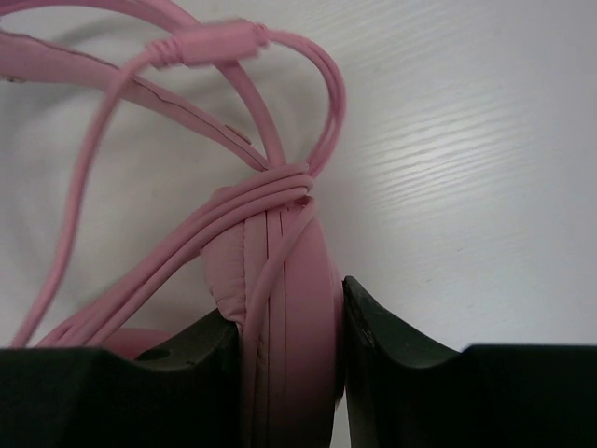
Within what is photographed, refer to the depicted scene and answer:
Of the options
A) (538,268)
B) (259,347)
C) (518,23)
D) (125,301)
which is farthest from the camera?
(538,268)

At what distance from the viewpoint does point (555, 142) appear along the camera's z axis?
178mm

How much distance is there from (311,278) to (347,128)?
0.106 meters

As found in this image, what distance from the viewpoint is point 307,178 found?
0.398 ft

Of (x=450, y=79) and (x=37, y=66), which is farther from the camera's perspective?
(x=450, y=79)

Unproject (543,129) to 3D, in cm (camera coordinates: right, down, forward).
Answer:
(11.8, -4.8, 17.8)

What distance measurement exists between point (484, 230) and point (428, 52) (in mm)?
93

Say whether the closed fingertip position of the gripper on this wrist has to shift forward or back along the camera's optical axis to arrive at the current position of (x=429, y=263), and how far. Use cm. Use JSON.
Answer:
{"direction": "forward", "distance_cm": 4.8}

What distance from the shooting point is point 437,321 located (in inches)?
7.95

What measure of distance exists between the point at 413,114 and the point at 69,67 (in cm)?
15.0

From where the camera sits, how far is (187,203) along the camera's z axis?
20.2 centimetres

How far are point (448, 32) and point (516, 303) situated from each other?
5.66 inches

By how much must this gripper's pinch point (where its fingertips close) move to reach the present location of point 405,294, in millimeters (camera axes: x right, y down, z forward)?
(58, 14, 52)

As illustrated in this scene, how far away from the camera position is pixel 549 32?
17.0 cm

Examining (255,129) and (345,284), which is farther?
(255,129)

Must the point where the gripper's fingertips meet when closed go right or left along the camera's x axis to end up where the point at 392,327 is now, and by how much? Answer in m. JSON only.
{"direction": "right", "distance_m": 0.024}

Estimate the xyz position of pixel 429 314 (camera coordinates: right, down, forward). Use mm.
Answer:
(70, 48, 202)

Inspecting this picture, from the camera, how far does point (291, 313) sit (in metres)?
0.100

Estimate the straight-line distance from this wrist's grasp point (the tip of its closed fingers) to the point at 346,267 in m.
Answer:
0.058

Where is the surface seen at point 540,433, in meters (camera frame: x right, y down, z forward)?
(0.019, 0.017, 0.030)

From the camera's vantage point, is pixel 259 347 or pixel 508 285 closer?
pixel 259 347

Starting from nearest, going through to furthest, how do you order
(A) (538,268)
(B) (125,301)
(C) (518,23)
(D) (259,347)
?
(D) (259,347) < (B) (125,301) < (C) (518,23) < (A) (538,268)

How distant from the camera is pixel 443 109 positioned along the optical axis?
18.0 centimetres

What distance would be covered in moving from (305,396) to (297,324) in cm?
1.9

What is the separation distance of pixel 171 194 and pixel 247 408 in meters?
0.138

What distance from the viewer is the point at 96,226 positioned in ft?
0.692

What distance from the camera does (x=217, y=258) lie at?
0.109 metres
